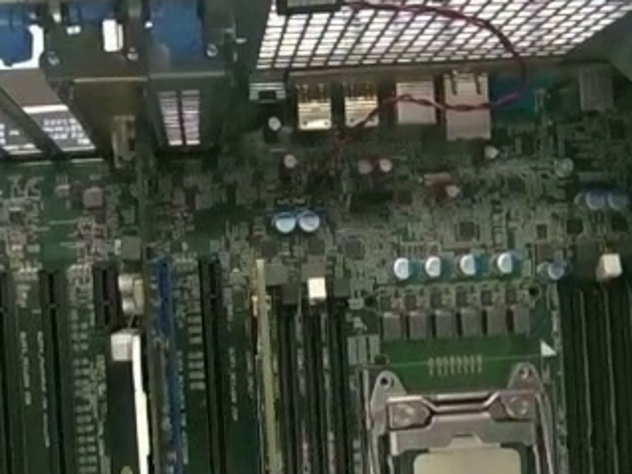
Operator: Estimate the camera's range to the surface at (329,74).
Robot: About 11 inches.
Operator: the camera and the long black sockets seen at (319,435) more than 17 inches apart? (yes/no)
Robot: No.
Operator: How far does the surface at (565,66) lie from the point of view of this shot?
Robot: About 12 inches.
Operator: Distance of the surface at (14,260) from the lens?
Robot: About 12 inches.
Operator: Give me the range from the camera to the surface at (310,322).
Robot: About 12 inches.
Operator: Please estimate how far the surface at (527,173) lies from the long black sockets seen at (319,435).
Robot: About 5 inches.
